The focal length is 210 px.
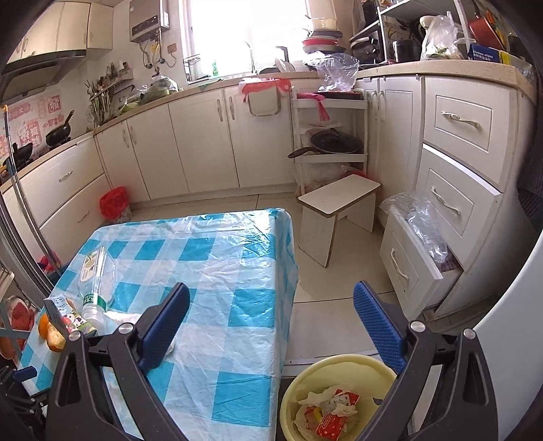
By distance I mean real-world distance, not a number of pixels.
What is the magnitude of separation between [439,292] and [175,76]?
2135 millimetres

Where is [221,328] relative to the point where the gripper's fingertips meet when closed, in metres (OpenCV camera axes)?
(-0.059, 0.080, 0.088)

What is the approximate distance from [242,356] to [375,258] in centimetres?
80.6

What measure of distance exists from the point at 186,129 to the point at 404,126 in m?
1.17

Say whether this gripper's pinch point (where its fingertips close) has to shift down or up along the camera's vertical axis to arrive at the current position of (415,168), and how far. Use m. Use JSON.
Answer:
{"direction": "up", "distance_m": 0.231}

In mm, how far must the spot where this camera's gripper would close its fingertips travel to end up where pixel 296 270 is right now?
511

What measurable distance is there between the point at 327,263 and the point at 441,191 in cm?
52.1

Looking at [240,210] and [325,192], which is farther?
[240,210]

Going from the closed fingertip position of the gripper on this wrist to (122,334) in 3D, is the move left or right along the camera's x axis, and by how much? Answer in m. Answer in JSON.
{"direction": "left", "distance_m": 0.059}

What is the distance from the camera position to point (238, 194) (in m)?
1.39

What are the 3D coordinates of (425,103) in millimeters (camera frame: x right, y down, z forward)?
(453, -366, 406)

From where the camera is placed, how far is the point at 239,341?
201mm

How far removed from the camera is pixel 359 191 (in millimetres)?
794

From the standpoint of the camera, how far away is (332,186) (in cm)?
84.9

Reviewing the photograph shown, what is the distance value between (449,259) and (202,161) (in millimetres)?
1351

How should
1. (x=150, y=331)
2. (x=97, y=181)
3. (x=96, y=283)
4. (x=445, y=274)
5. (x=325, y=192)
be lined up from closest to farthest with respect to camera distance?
(x=150, y=331)
(x=96, y=283)
(x=445, y=274)
(x=325, y=192)
(x=97, y=181)

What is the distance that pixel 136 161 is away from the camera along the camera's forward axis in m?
1.23

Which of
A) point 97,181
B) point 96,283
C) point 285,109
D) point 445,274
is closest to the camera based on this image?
point 96,283

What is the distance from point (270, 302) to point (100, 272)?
26.6cm

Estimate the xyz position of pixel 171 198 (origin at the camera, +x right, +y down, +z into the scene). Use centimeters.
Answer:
(-75.0, -21.4, 142.0)

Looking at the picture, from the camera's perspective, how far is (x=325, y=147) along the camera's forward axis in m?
0.98

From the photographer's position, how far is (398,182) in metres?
0.69

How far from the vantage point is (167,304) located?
8.6cm

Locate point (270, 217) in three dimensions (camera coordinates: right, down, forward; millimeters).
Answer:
(-2, -19, 393)

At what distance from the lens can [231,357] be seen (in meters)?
0.18

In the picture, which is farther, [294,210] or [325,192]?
[294,210]

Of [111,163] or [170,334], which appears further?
[111,163]
